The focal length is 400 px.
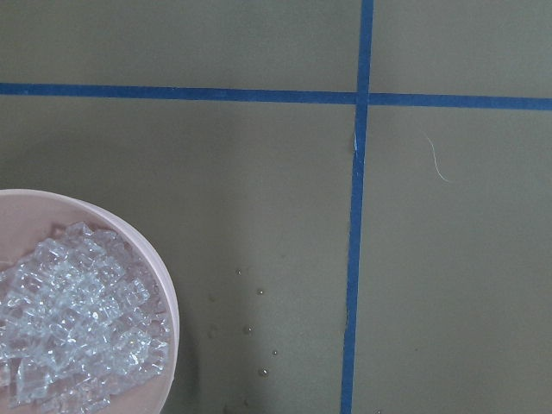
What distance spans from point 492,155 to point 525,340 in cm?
16.9

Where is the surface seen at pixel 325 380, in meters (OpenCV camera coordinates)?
(0.044, 0.159, 0.362)

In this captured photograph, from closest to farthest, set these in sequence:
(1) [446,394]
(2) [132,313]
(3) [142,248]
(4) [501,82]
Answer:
(3) [142,248]
(2) [132,313]
(4) [501,82]
(1) [446,394]

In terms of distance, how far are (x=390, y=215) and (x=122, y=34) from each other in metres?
0.277

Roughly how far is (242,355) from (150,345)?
0.088 m

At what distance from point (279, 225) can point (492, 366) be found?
23.0 cm

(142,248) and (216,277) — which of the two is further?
(216,277)

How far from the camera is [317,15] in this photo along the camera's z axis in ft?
1.102

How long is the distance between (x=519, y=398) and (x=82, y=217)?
0.414 metres

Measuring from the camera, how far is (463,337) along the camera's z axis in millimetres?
357

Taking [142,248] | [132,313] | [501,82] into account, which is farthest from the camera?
[501,82]

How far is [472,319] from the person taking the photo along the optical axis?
355 mm

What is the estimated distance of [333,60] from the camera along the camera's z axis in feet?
1.112

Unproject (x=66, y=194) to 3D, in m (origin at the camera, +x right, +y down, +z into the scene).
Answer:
(-0.186, -0.010, 0.352)

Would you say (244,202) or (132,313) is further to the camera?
(244,202)

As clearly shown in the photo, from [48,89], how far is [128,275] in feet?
0.583

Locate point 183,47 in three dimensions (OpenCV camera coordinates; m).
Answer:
(-0.080, -0.135, 0.340)

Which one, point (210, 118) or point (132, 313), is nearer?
point (132, 313)

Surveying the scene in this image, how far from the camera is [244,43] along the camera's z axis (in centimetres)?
33.9

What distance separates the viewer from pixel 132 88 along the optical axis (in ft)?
1.127

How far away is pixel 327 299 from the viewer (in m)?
0.356

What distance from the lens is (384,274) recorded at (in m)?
0.353

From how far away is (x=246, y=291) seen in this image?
1.169 ft
